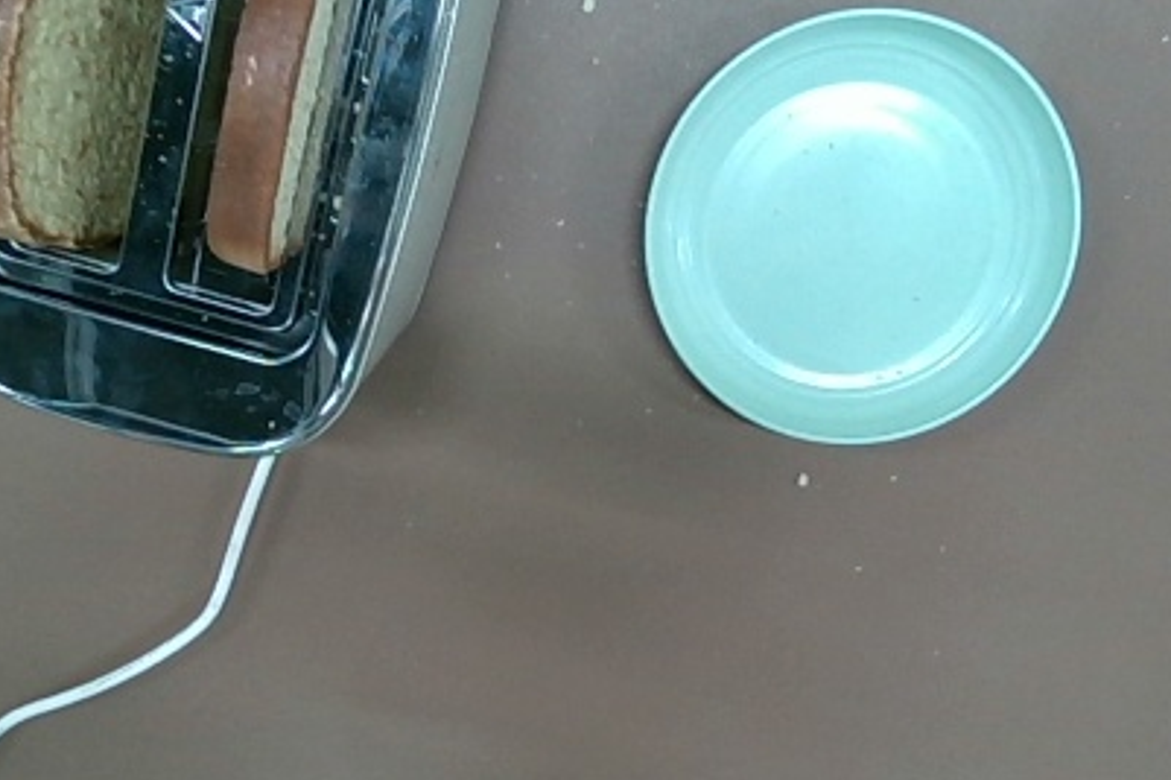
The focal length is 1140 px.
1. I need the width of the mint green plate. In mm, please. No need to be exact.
198 millimetres
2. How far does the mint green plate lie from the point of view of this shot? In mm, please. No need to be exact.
530 millimetres
